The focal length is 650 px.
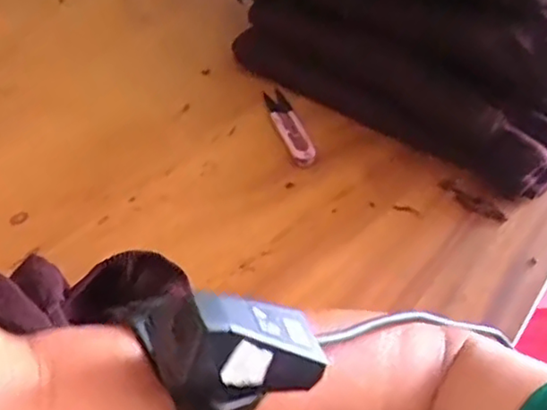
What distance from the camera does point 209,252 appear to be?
1.465 feet

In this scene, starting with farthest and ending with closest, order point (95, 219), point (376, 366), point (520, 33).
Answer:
point (95, 219) > point (520, 33) > point (376, 366)

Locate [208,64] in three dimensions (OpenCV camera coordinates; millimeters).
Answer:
(-58, -124, 575)

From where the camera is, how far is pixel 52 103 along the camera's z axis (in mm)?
520

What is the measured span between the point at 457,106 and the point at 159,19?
0.289 m

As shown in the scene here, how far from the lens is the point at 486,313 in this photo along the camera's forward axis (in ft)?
1.423

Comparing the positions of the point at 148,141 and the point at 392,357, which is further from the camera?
the point at 148,141

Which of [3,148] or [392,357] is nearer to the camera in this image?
[392,357]

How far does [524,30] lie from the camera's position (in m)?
0.411

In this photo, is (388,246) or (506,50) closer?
(506,50)

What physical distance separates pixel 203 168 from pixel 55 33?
8.00 inches

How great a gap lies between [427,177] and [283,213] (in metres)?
0.110

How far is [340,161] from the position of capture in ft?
1.619

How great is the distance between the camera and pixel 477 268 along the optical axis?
0.448 m

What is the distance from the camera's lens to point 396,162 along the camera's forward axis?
0.498m

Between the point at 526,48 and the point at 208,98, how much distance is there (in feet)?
0.817

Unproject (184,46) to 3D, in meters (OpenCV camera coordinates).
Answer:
(-0.081, -0.145, 0.591)

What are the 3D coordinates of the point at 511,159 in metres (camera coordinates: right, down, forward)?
(0.172, -0.033, 0.480)

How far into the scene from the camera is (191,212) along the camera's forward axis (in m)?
0.468

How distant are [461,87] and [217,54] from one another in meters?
0.217

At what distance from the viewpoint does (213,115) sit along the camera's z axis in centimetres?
53.5

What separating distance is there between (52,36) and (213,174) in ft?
0.694

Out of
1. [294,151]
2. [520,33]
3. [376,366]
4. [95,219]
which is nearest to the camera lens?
[376,366]
